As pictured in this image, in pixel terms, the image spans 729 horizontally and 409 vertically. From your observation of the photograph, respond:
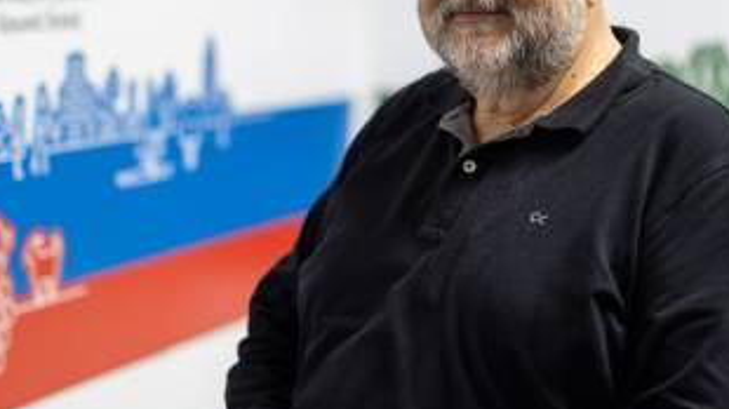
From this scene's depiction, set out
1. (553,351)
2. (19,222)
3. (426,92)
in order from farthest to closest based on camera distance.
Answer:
(19,222) > (426,92) > (553,351)

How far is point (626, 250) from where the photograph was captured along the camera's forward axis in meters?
1.60

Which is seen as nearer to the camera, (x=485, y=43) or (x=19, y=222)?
(x=485, y=43)

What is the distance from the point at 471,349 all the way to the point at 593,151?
22 cm

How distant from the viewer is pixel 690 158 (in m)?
1.62

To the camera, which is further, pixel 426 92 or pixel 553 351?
pixel 426 92

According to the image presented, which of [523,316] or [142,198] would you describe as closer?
[523,316]

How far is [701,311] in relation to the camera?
5.08 ft

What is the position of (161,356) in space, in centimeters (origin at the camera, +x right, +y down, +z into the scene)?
(-34, 25, 303)

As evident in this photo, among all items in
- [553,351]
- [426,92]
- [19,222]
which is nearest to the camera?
[553,351]

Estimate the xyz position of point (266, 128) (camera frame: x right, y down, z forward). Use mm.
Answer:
(-183, -144, 3393)

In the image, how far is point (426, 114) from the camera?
6.18ft

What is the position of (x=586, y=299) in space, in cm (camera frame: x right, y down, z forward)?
(20, 8, 159)

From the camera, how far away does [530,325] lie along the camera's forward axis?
1.61 metres

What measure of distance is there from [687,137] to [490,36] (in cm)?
22

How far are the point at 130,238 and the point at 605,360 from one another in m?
1.44

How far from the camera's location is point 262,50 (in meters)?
3.37

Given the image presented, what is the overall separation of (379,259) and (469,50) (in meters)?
0.22

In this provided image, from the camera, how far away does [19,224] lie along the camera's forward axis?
2.59 metres

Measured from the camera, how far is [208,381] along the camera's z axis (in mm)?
3206

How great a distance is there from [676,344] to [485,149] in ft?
0.95

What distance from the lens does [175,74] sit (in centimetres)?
304

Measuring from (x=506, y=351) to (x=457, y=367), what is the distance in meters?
0.05
